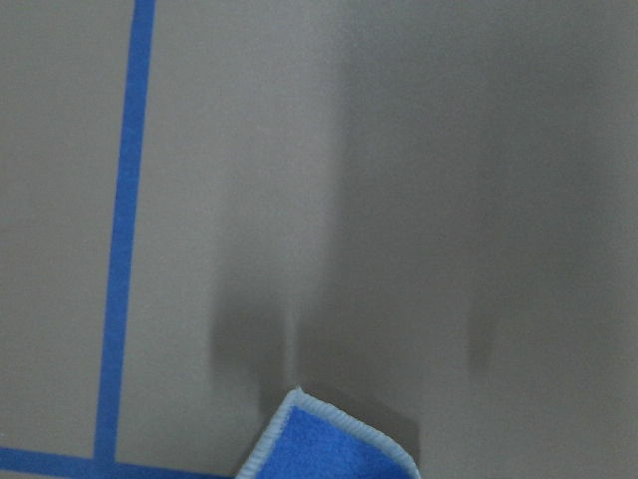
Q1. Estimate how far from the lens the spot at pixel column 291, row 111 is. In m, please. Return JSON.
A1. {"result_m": 0.202}

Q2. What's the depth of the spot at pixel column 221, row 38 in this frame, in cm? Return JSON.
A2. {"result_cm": 20.3}

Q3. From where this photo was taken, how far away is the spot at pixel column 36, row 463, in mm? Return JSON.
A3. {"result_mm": 209}

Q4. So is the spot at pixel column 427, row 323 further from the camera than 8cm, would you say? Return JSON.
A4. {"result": true}

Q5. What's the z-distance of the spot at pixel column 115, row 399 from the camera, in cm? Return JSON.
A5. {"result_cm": 20.7}

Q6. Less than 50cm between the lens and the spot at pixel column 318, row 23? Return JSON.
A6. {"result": true}

